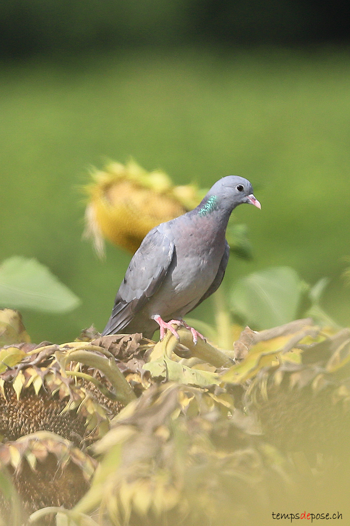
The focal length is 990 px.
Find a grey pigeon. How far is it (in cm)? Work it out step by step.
Location: (179, 265)
Opposite edges: (105, 334), (245, 180)
Size in the image = √((245 - 105)² + (334 - 180)²) = 208 px
Physical size ≈ 28.0 cm
Distance from the camera = focal length × physical size / size in the image = 990 × 28.0 / 208 = 133.3 cm
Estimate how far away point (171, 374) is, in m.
0.875
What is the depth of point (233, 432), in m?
0.804
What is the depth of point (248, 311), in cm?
113.3
